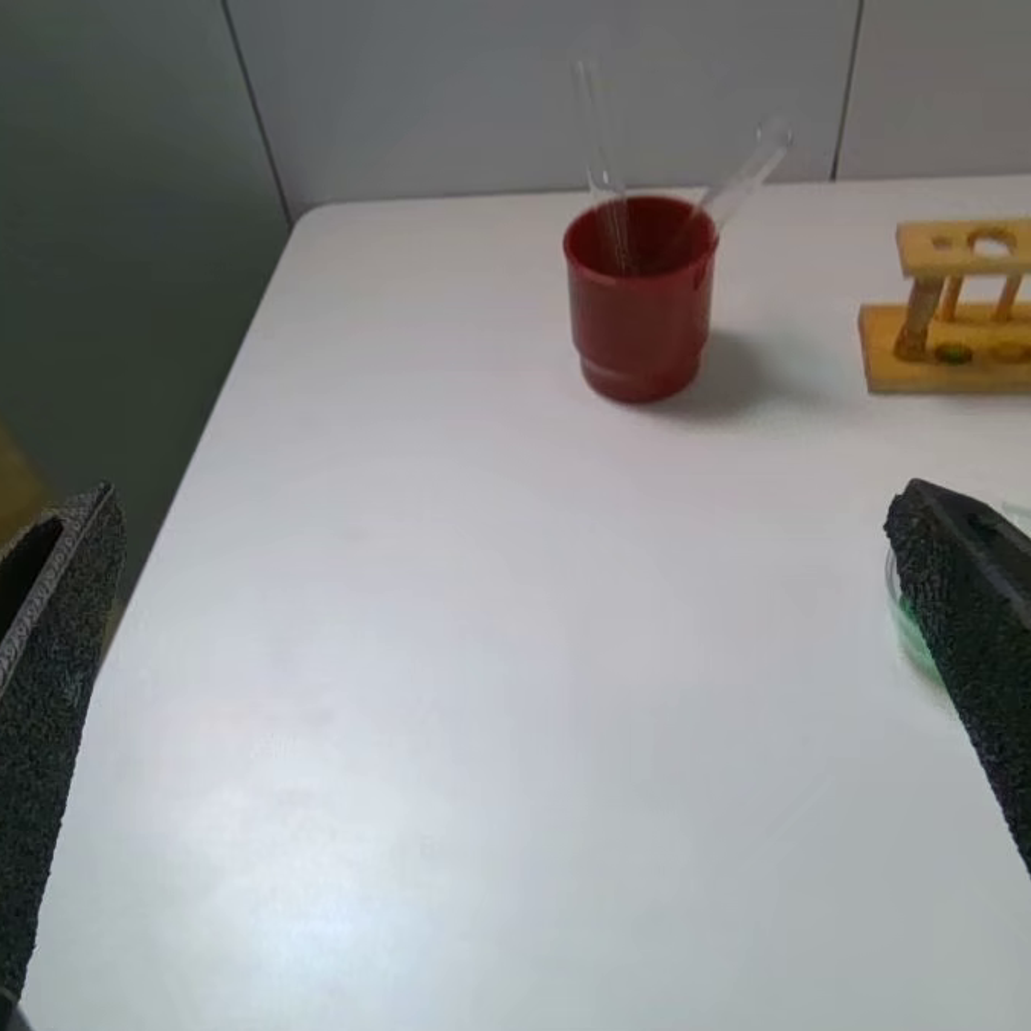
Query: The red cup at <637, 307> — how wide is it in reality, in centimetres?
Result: About 7.4 centimetres.
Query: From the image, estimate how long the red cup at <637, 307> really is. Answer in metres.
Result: Around 0.113 metres, longest side.
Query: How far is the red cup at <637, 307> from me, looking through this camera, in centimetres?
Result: Estimated at 51.3 centimetres.
